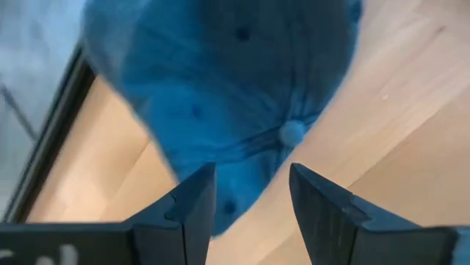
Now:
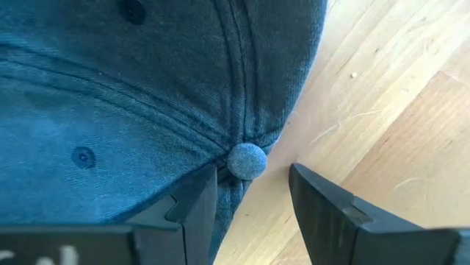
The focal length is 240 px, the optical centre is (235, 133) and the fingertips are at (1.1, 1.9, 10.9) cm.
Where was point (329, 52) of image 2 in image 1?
[368, 80]
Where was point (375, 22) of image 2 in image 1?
[402, 65]
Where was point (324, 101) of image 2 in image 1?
[358, 114]
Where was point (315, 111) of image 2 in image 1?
[351, 119]
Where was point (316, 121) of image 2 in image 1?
[349, 126]
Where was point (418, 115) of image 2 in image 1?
[430, 131]
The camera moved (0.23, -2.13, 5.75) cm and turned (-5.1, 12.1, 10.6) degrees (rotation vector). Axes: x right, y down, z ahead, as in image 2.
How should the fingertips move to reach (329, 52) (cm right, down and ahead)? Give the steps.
Match in image 1: (368, 80)
Lens distortion: small
With the camera's turn undone = (368, 80) rotated by (5.1, -12.1, -10.6) degrees = (298, 45)
Disparity in x = 298 - 329 = -31 px
Pixels from centre = 298 - 235 = 63 px
Depth = (focal length × move right - pixels from centre × move ahead) / disparity = (240 × 0.23 - 63 × 5.75) / (-31) = (55.2 - 362.25) / (-31) = -307.05 / (-31) = 9.9 cm
Right of the camera = (x - centre x) × depth / focal length = (329 - 235) × 9.9 / 240 = 3.9 cm
Down from the camera = (y - centre y) × depth / focal length = (52 - 133) × 9.9 / 240 = -3.3 cm
Offset = (right, down, depth) - fingertips = (3.9, -3.3, 9.9) - (1.1, 1.9, 10.9) = (2.8, -5.2, -1.0) cm
If I closed now, would that point be between the fingertips? no
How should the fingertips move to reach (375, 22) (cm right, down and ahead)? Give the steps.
Match in image 1: (402, 65)
Lens distortion: small
With the camera's turn undone = (402, 65) rotated by (5.1, -12.1, -10.6) degrees = (324, 27)
Disparity in x = 324 - 375 = -51 px
Pixels from centre = 324 - 235 = 89 px
Depth = (focal length × move right - pixels from centre × move ahead) / disparity = (240 × 0.23 - 89 × 5.75) / (-51) = (55.2 - 511.75) / (-51) = -456.55 / (-51) = 9.0 cm
Right of the camera = (x - centre x) × depth / focal length = (375 - 235) × 9.0 / 240 = 5.2 cm
Down from the camera = (y - centre y) × depth / focal length = (22 - 133) × 9.0 / 240 = -4.2 cm
Offset = (right, down, depth) - fingertips = (5.2, -4.2, 9.0) - (1.1, 1.9, 10.9) = (4.1, -6.1, -1.9) cm
If I closed now, would that point be between the fingertips? no
